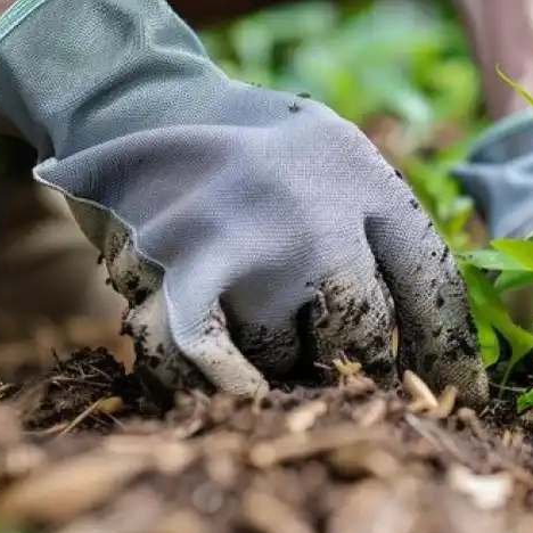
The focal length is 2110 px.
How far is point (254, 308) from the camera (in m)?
0.679
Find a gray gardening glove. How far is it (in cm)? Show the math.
Pixel: (220, 197)
Edge pixels: (1, 18), (477, 403)
Apparent size = √((477 − 1)² + (403 − 18)²) = 612 px
Actual size ≈ 20.2 cm
Depth = focal length × actual size ÷ apparent size = 2110 × 20.2 ÷ 612 = 69.6 cm
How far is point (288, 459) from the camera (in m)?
0.577
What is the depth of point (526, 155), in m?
0.833
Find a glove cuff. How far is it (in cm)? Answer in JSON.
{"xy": [85, 59], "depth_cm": 71.3}
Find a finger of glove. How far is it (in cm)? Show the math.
Pixel: (428, 300)
Edge pixels: (399, 182), (469, 404)
Apparent size = √((469 − 399)² + (404 − 182)²) = 233 px
Actual size ≈ 7.8 cm
Depth = focal length × actual size ÷ apparent size = 2110 × 7.8 ÷ 233 = 70.6 cm
